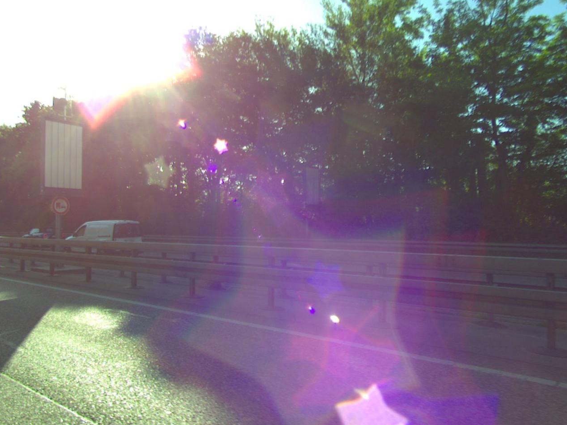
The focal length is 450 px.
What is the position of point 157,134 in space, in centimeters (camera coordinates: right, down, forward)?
(-793, -478, 2764)

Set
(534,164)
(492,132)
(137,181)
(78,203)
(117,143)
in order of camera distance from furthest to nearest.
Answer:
(78,203) → (137,181) → (117,143) → (534,164) → (492,132)

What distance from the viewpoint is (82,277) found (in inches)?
519

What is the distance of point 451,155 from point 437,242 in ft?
13.1

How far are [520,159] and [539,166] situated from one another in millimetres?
4897

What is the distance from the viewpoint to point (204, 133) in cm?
2603

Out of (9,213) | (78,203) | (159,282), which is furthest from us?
(9,213)

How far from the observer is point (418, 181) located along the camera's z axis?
914 inches

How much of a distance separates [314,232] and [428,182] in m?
6.71

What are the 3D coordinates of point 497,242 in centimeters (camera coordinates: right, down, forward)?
(1009, 140, 2225)

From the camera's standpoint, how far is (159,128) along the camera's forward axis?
27432 millimetres

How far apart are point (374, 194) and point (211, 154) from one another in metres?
10.9

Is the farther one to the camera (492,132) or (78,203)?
(78,203)

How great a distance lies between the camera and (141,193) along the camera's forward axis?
33.3 metres

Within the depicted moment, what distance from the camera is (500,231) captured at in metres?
21.9

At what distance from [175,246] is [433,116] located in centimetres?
1747

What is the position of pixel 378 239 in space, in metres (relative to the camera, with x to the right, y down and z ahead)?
(4.75, 1.35, 23.22)

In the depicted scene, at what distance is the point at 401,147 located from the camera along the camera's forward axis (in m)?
21.5

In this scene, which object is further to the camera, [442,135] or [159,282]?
[442,135]

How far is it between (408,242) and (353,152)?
4.76 metres

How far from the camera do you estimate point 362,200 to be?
80.3ft

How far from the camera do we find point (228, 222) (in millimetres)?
29791

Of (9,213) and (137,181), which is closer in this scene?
(137,181)
